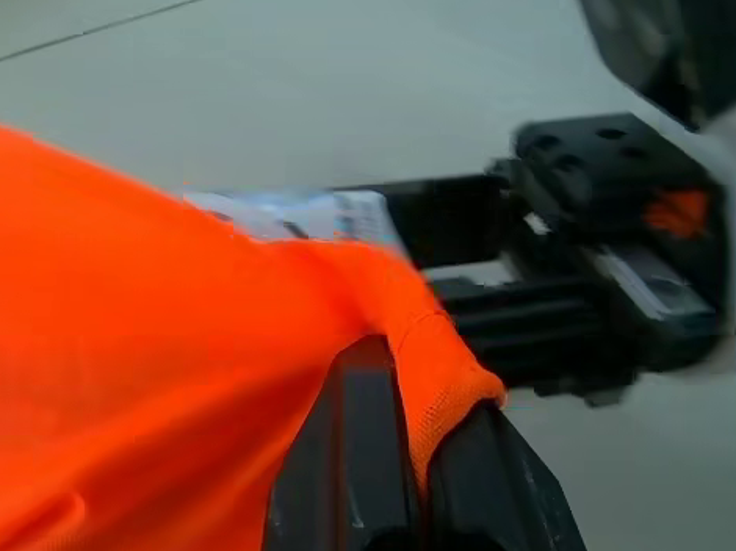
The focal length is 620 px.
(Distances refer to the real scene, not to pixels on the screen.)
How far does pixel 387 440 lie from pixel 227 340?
0.131 feet

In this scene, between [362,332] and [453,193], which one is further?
[453,193]

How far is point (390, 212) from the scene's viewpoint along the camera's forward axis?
15.2 cm

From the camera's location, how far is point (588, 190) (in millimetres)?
131

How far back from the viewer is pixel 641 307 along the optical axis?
0.121 metres

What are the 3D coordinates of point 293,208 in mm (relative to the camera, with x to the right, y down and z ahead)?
(-16, -15, 136)

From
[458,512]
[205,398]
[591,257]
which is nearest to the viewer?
[458,512]

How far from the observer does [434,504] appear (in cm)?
6.3

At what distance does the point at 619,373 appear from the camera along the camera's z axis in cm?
13.0

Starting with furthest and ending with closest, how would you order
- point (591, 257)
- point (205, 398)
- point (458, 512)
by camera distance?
1. point (591, 257)
2. point (205, 398)
3. point (458, 512)

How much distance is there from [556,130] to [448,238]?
0.037 metres

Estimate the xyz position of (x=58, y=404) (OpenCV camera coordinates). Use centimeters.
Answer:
(-4.9, 2.1, 9.5)

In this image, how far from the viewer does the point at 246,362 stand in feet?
0.315

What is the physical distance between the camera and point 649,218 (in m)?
0.134

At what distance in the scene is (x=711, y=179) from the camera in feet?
0.423

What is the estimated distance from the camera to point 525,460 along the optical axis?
0.222 ft

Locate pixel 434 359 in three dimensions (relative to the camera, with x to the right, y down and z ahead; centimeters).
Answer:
(0.8, 1.0, 7.6)

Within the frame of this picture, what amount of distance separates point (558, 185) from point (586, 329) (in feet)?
0.108

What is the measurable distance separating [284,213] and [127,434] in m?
0.058

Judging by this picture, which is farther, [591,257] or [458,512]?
[591,257]

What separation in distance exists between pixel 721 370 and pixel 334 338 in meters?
0.084

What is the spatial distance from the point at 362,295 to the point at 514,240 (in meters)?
0.075

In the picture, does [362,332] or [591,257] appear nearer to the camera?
[362,332]
